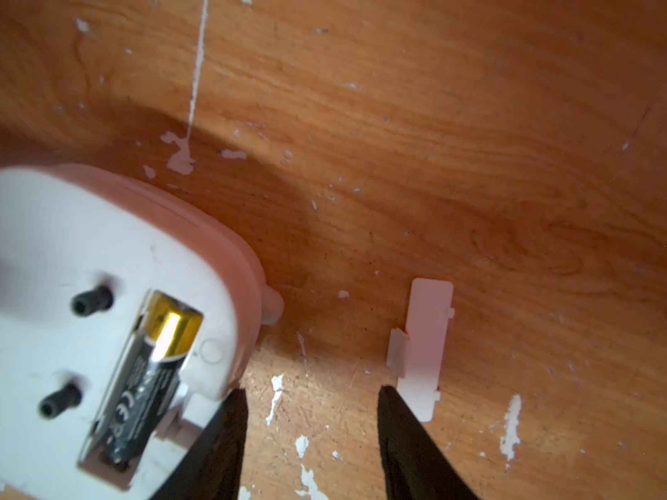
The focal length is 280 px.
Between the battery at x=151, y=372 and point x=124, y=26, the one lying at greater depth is point x=124, y=26.
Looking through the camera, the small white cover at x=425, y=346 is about 123 mm away.
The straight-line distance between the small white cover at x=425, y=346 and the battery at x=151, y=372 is 102 mm.
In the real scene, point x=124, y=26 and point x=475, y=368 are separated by 192 mm, point to point.
